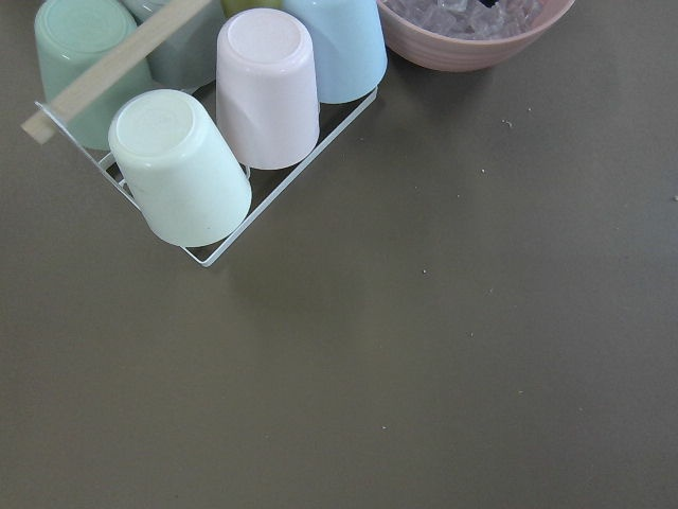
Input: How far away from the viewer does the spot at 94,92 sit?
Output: Approximately 26.8 cm.
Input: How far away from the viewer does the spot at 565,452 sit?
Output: Approximately 39.6 cm.
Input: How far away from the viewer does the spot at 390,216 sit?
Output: Approximately 43.6 cm.
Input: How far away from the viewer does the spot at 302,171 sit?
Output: Approximately 44.2 cm.
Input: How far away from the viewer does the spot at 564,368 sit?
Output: Approximately 41.1 cm.
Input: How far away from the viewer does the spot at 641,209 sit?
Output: Approximately 44.7 cm.
